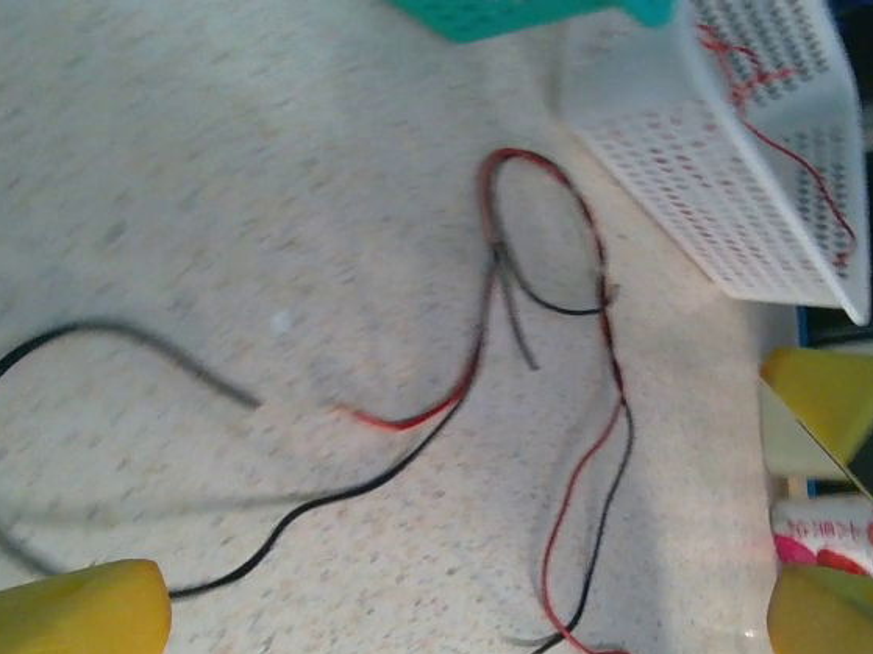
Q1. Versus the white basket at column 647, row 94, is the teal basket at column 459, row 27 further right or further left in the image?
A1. left

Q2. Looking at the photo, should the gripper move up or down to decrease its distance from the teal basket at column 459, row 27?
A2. up

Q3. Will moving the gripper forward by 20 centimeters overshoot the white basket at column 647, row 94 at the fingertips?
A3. no

